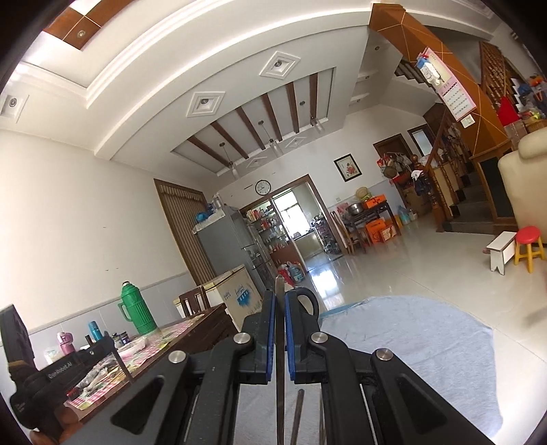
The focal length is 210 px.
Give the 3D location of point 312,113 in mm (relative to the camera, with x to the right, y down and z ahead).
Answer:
(666, -2395, 3396)

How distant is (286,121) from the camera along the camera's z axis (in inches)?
133.99

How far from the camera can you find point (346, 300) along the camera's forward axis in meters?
2.32

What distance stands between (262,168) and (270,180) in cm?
37.6

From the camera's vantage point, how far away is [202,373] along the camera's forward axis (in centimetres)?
6.2

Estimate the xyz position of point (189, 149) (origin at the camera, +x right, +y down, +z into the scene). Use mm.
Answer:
(-1340, -1408, 2811)

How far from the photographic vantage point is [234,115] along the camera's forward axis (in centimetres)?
257.2

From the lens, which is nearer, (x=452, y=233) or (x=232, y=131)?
(x=452, y=233)

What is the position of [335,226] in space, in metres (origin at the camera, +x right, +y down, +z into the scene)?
(1.326, -0.323, 4.685)

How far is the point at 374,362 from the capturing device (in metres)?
0.06

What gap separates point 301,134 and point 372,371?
4645 millimetres

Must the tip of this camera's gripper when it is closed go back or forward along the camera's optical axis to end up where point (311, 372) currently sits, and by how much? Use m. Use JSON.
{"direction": "back", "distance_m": 0.064}

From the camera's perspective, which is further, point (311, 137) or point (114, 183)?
point (311, 137)

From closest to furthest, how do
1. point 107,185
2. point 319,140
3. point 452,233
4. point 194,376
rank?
point 194,376
point 107,185
point 452,233
point 319,140

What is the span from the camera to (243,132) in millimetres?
3162

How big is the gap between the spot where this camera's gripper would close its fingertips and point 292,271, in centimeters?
443.5

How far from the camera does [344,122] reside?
4.39 metres

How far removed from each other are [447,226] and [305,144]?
3574 mm

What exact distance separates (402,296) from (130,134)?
103.66 inches

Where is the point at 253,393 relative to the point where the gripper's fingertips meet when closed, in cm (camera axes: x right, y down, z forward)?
(-7.1, 41.9, 37.7)

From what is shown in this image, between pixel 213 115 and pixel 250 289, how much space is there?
7.598 feet

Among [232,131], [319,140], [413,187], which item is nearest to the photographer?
[232,131]

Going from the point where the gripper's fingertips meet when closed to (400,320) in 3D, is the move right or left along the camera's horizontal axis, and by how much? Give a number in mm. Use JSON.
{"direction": "right", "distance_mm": 365}

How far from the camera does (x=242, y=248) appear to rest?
3.16m

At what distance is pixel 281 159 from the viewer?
4.73m

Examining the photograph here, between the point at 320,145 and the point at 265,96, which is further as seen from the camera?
the point at 320,145

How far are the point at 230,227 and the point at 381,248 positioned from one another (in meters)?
2.67
